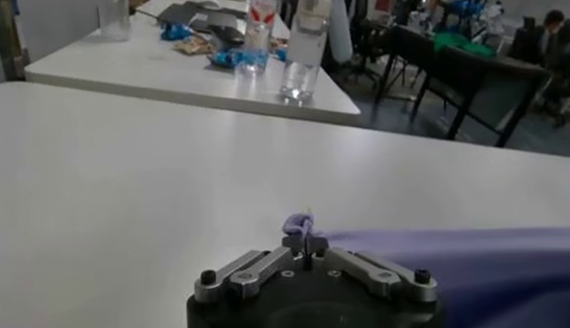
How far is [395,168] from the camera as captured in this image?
0.47 metres

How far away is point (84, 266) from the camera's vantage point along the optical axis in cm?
23.9

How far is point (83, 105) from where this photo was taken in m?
0.45

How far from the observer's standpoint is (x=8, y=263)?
0.751 feet

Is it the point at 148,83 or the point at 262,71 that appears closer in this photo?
the point at 148,83

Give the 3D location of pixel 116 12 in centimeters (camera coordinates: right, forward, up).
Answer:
(-37.7, 71.5, 33.8)

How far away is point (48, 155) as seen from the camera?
13.34 inches

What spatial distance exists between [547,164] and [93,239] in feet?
2.43

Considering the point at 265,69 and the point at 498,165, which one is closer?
the point at 498,165

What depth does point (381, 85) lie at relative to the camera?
10.654ft

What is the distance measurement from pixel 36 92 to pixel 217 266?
0.39 m

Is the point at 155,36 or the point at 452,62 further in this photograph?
the point at 452,62

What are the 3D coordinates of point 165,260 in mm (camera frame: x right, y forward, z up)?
(-96, 259, -77)

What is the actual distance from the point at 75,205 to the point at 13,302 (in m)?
0.10

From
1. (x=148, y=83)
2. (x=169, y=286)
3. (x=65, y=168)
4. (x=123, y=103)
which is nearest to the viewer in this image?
(x=169, y=286)

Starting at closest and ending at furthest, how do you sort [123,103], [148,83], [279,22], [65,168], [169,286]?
1. [169,286]
2. [65,168]
3. [123,103]
4. [148,83]
5. [279,22]

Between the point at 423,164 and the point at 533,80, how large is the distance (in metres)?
2.36

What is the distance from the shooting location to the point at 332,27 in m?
2.09

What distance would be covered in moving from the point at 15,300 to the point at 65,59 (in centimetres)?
51.6

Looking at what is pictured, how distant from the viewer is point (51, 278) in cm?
22.6

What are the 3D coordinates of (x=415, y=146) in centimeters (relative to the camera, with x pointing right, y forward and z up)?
(22.4, 55.3, 2.9)

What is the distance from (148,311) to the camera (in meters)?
0.22

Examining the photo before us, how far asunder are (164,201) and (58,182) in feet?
0.34
